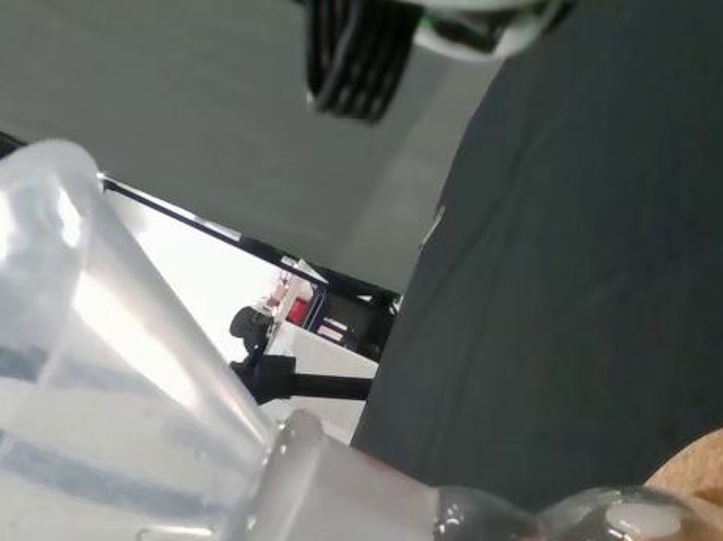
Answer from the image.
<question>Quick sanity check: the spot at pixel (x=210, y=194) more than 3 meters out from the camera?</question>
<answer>no</answer>
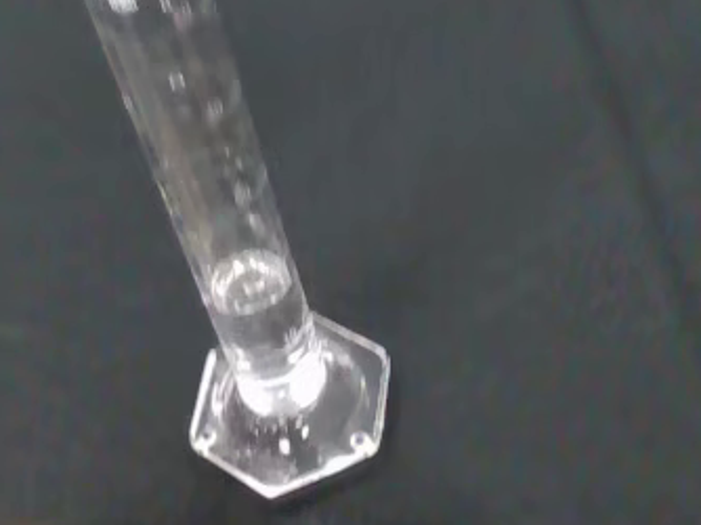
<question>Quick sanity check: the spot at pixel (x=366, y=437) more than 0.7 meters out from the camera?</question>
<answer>no</answer>
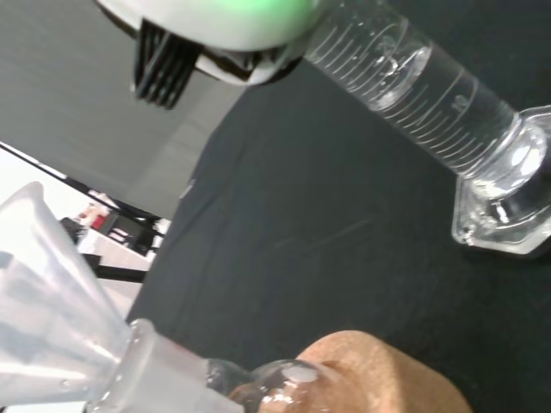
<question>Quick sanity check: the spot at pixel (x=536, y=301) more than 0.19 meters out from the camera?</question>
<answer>no</answer>
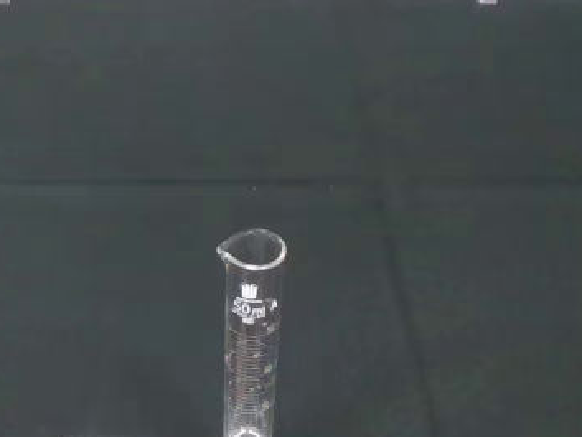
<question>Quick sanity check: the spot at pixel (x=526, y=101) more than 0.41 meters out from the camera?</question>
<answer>yes</answer>
